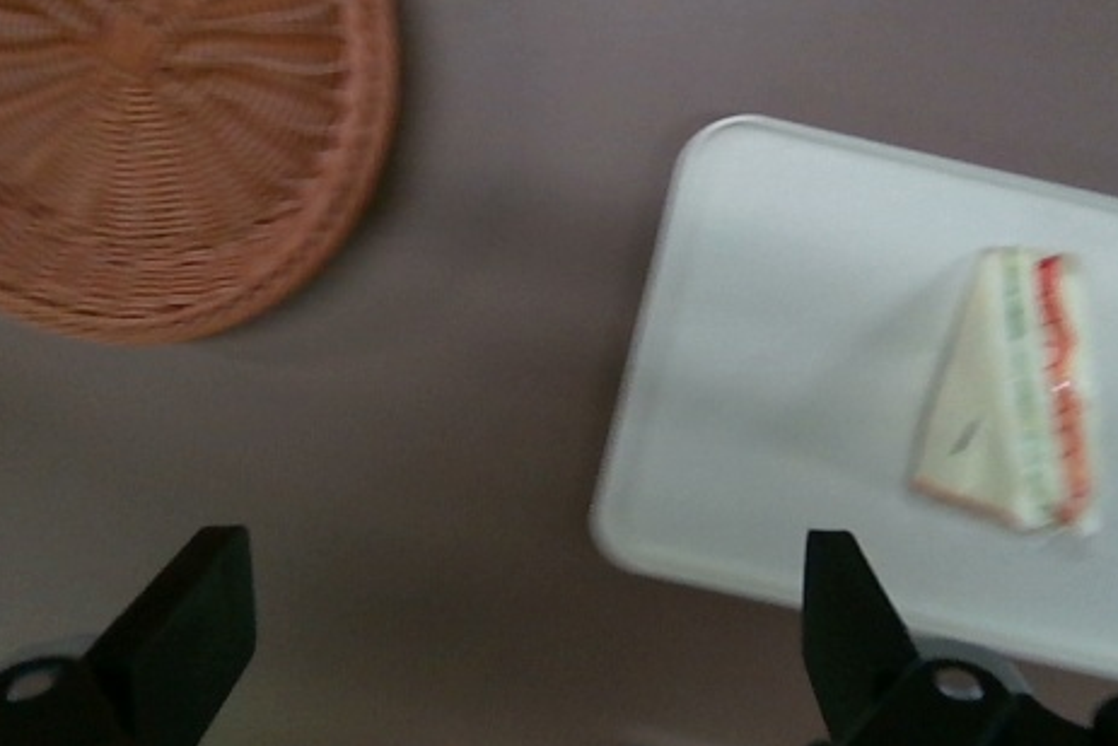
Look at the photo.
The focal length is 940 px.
(1) What's the depth of the tray in this frame? Answer in inches.
Solution: 20 inches.
(2) I'd like to know the width of the sandwich. Answer in inches.
Solution: 3 inches.
(3) How long does the sandwich measure from end to end? Answer in inches.
Solution: 6 inches.
